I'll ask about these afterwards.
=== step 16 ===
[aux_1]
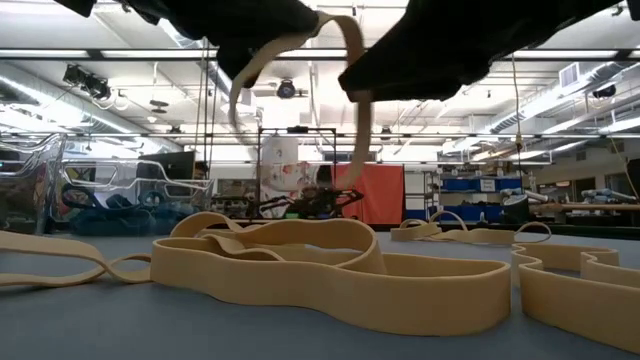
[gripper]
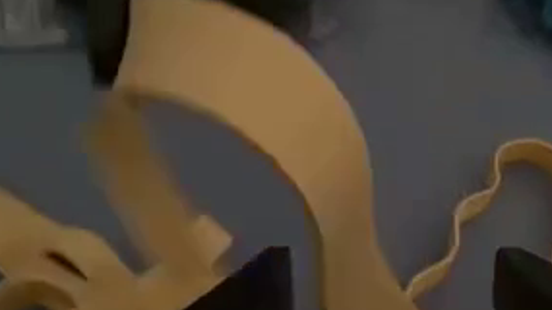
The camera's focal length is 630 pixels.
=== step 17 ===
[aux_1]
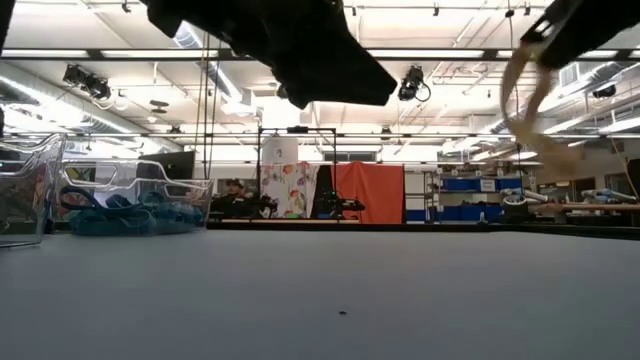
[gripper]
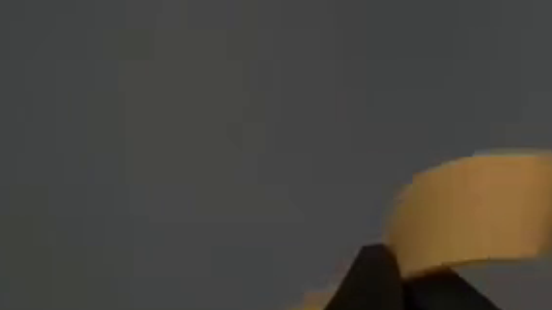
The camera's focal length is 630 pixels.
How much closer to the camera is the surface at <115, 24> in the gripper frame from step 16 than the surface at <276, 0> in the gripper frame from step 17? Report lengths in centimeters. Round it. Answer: 23
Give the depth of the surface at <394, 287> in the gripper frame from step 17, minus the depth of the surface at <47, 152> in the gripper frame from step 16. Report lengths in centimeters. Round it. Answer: -22
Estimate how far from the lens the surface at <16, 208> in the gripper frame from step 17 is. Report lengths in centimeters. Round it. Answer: 29
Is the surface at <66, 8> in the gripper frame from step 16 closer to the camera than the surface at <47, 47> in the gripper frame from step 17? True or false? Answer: False.
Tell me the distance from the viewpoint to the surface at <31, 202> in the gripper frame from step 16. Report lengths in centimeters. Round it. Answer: 28
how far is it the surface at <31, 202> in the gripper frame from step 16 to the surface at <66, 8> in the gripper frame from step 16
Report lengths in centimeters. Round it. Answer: 16
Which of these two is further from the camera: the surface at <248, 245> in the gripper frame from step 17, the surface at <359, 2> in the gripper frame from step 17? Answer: surface at <359, 2> in the gripper frame from step 17
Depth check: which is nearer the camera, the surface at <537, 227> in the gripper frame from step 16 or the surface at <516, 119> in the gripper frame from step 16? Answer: surface at <537, 227> in the gripper frame from step 16
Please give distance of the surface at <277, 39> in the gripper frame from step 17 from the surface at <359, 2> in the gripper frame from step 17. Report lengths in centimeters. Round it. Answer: 5
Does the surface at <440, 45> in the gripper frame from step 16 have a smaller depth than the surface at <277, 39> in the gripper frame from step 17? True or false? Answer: False.
